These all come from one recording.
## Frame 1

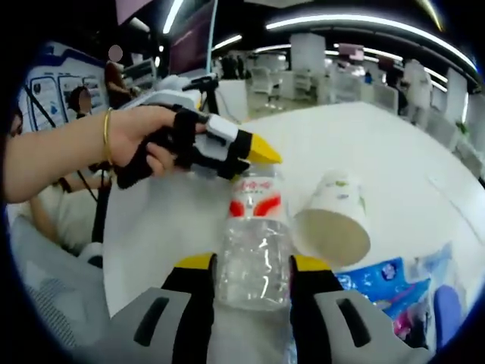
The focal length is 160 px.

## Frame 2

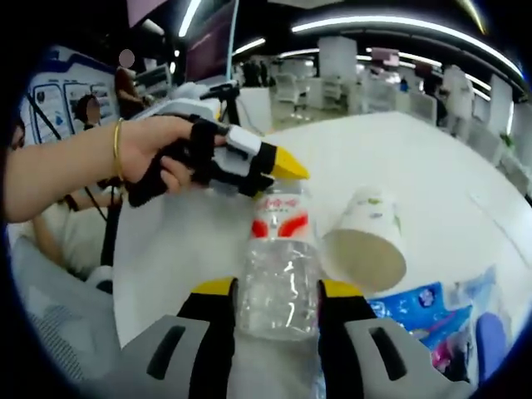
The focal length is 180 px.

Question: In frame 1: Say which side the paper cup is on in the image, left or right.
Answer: Right.

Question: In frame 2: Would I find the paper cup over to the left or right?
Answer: Right.

